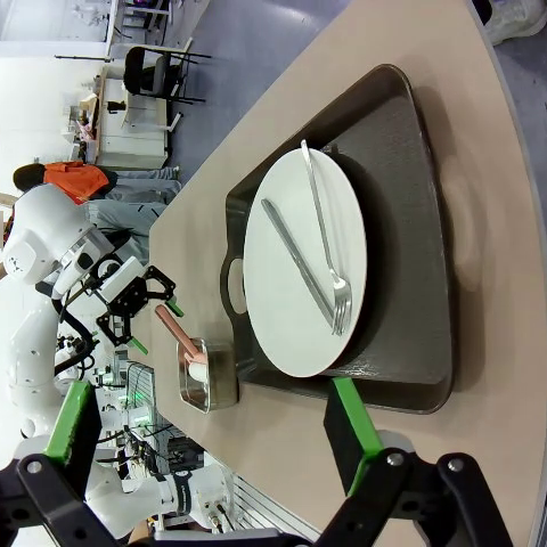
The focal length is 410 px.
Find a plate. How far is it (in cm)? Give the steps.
Location: (288, 296)
Edge pixels: (304, 166), (304, 376)
Span in the image = 376 − 166 = 210 px
Physical span ≈ 23.3 cm
Distance = focal length × physical span ÷ span in the image = 410 × 23.3 ÷ 210 = 45.5 cm
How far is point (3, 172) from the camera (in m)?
4.40
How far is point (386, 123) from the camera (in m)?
0.34
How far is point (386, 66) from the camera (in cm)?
29.8
